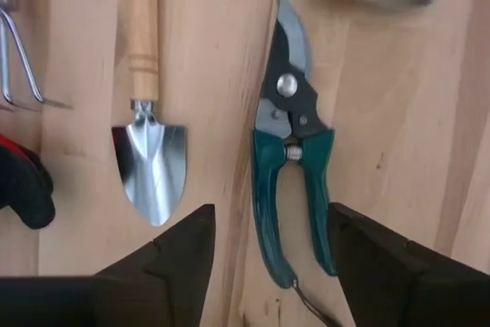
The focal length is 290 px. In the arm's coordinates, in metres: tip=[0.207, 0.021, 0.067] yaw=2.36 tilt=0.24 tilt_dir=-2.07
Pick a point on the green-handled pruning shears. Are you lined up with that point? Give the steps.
Green-handled pruning shears: at (318, 168)
Spot straight below the gripper: (270, 183)
Gap right in the image ≈ 0.028 m
Gap up in the image ≈ 0.008 m
Image right, in the arm's axes = (cos(yaw), sin(yaw)) = (cos(2.36), sin(2.36)) = (-0.710, 0.704)
Image up, in the arm's axes = (-sin(yaw), cos(yaw)) = (-0.704, -0.710)
Move = gap right * image right + gap up * image up = 0.028 * (-0.710, 0.704) + 0.008 * (-0.704, -0.710) = (-0.026, 0.014) m
Target = tip + move = (0.207, 0.021) + (-0.026, 0.014) = (0.181, 0.035) m
Length of the move = sqrt((-0.026)^2 + 0.014^2) = 0.030 m
Lined up (within 0.02 m)? 0.030 >= 0.02, so no
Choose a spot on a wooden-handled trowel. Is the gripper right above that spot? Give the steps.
Wooden-handled trowel: at (150, 136)
Spot straight below the gripper: (270, 183)
Gap right in the image ≈ -0.074 m
Gap up in the image ≈ 0.026 m
Image right, in the arm's axes = (cos(yaw), sin(yaw)) = (cos(2.36), sin(2.36)) = (-0.710, 0.704)
Image up, in the arm's axes = (-sin(yaw), cos(yaw)) = (-0.704, -0.710)
Move = gap right * image right + gap up * image up = -0.074 * (-0.710, 0.704) + 0.026 * (-0.704, -0.710) = (0.034, -0.071) m
Target = tip + move = (0.207, 0.021) + (0.034, -0.071) = (0.241, -0.050) m
Length of the move = sqrt(0.034^2 + (-0.071)^2) = 0.079 m
Lined up (within 0.02 m)? 0.079 >= 0.02, so no
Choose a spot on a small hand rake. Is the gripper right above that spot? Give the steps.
Small hand rake: at (4, 58)
Spot straight below the gripper: (270, 183)
Gap right in the image ≈ -0.152 m
Gap up in the image ≈ 0.071 m
Image right, in the arm's axes = (cos(yaw), sin(yaw)) = (cos(2.36), sin(2.36)) = (-0.710, 0.704)
Image up, in the arm's axes = (-sin(yaw), cos(yaw)) = (-0.704, -0.710)
Move = gap right * image right + gap up * image up = -0.152 * (-0.710, 0.704) + 0.071 * (-0.704, -0.710) = (0.058, -0.157) m
Target = tip + move = (0.207, 0.021) + (0.058, -0.157) = (0.265, -0.136) m
Length of the move = sqrt(0.058^2 + (-0.157)^2) = 0.167 m
Lined up (within 0.02 m)? 0.167 >= 0.02, so no
